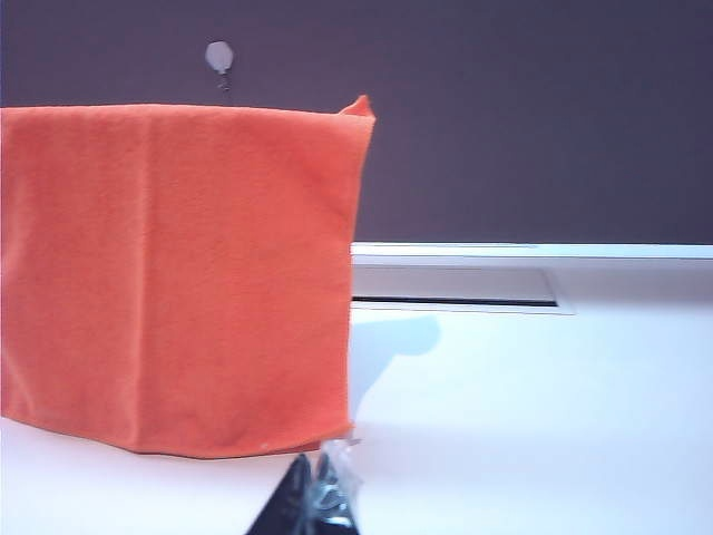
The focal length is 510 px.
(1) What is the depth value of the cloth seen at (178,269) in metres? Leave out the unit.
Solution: 0.347
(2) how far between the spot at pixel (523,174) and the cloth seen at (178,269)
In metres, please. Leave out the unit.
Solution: 0.420
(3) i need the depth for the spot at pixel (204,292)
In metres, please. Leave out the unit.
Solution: 0.347
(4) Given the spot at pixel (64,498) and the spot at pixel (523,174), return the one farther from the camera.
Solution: spot at pixel (523,174)
